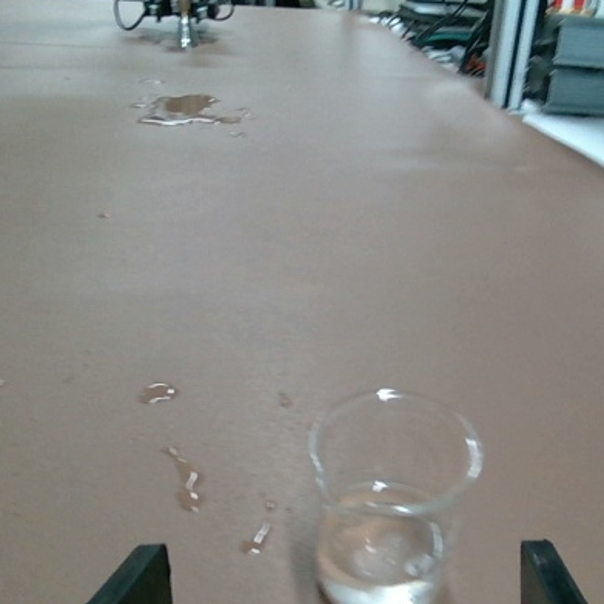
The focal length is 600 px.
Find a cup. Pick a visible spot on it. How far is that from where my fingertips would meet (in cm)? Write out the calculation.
Where the fingertips would meet: at (347, 549), depth ≈ 16.4 cm
Cup: at (395, 456), depth ≈ 25.4 cm
Forward = object depth - fingertip depth = 25.4 - 16.4 = 9.0 cm
Right of the fingertips ≈ 1.4 cm
Down from the fingertips ≈ -0.7 cm
Distance = √(forward² + right² + down²) = √(9.0² + 1.4² + (-0.7)²) = 9.1 cm
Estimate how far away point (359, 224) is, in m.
0.455
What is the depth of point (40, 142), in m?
0.568
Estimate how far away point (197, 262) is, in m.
0.385
